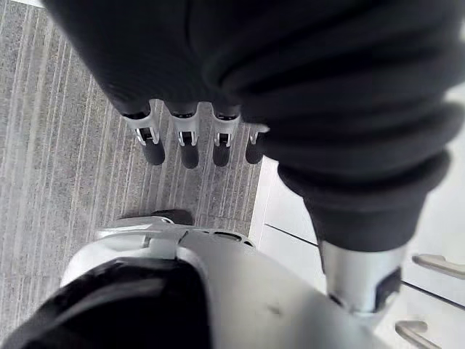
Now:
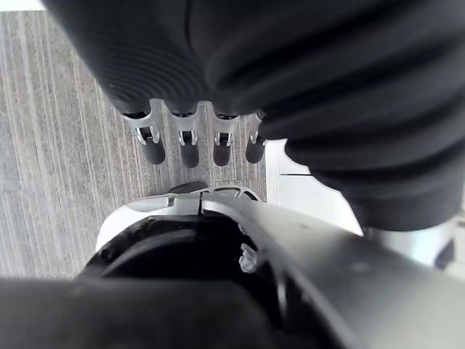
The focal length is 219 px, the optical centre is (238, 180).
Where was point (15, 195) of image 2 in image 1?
out of view
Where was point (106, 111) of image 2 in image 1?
[111, 122]
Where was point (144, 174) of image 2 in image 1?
[132, 191]
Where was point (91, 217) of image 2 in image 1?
[64, 221]
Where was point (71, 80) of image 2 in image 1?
[85, 85]
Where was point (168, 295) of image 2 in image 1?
on the gripper
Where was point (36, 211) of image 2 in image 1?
[8, 203]
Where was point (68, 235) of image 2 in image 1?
[33, 236]
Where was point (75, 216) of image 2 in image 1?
[46, 217]
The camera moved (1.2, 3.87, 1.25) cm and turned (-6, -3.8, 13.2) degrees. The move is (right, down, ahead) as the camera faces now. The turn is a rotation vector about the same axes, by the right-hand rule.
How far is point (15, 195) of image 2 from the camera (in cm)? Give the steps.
In image 1: out of view, so can't triangulate
Depth by eye ≈ 50.4 cm
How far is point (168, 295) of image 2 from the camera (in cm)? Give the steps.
In image 1: it moves with the camera, so can't triangulate
Depth by eye ≈ 3.7 cm
